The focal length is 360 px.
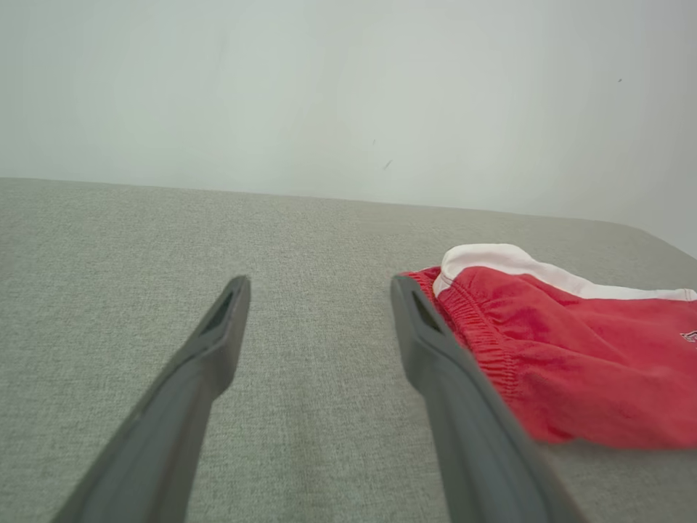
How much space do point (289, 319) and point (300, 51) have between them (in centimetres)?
38.4

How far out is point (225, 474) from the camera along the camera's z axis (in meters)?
0.137

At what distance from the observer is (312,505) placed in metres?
0.138

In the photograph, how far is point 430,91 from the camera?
0.517m

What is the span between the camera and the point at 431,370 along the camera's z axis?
0.261 ft

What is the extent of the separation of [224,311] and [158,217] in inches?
9.28

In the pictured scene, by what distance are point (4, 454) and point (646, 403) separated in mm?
279

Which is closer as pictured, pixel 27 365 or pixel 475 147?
pixel 27 365

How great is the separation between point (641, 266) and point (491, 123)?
0.293 meters

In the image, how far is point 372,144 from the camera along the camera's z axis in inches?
21.12

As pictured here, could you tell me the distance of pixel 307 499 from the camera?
0.456 ft

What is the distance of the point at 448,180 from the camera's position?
608 millimetres

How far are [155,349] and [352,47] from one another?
17.51 inches

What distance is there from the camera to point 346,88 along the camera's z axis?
48.2cm

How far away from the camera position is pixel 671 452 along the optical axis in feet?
0.667

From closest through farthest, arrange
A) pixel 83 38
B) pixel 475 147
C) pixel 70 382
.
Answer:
pixel 70 382 < pixel 83 38 < pixel 475 147

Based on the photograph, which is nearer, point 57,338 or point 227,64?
point 57,338

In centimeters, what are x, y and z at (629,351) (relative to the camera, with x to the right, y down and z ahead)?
(15.8, 5.1, 21.1)

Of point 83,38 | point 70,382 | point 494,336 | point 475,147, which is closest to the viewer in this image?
point 70,382

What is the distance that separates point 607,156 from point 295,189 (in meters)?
0.573

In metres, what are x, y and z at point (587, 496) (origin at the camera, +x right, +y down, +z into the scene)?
(0.111, 0.109, 0.172)

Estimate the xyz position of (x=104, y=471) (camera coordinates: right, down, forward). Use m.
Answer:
(-0.037, 0.032, 0.050)
